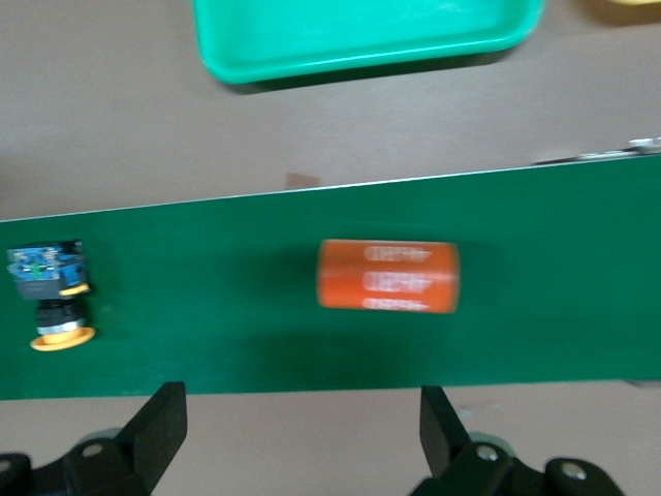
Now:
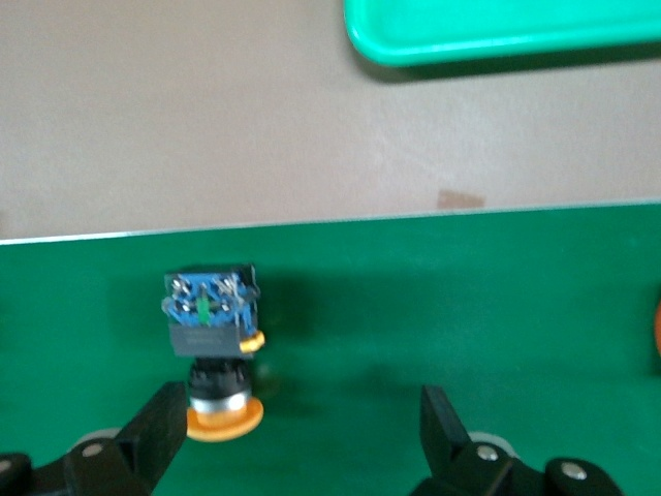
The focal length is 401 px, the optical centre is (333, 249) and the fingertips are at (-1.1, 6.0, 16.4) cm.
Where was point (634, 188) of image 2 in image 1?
[437, 166]
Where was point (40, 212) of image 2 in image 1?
out of view
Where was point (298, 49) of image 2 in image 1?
[174, 70]
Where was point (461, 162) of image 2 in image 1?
[299, 151]
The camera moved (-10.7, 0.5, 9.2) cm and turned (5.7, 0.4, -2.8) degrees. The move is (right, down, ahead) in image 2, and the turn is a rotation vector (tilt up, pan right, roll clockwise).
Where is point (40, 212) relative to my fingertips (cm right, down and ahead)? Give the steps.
Same point in image 1: out of view, so can't triangulate
Depth ≈ 28.9 cm
Right of the camera ≈ -21.4 cm
Down from the camera ≈ -2.7 cm
Offset = (right, down, depth) − fingertips = (-21.4, -2.7, 28.9) − (-1.1, 6.0, 16.4) = (-20.3, -8.7, 12.5) cm
Would the fingertips close on that exact spot? no
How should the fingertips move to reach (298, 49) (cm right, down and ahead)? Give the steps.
Same point in image 1: (174, 70)
Lens distortion: small
Corrected for the turn = (174, 70) rotated by (-5.7, -0.4, 2.8) degrees = (185, 108)
Disparity in x = 185 − 298 = -113 px
Pixels from centre = 185 − 333 = -148 px
Depth = (focal length × move right − pixels from centre × move ahead) ÷ disparity = (401 × (-10.7) − (-148) × 9.2) ÷ (-113) = (-4290.7 − (-1361.6)) ÷ (-113) = -2929.1 ÷ (-113) = 25.9 cm
Right of the camera ≈ -2.2 cm
Down from the camera ≈ -13.1 cm
Offset = (right, down, depth) − fingertips = (-2.2, -13.1, 25.9) − (-1.1, 6.0, 16.4) = (-1.1, -19.1, 9.5) cm
Would the fingertips close on that exact spot? no
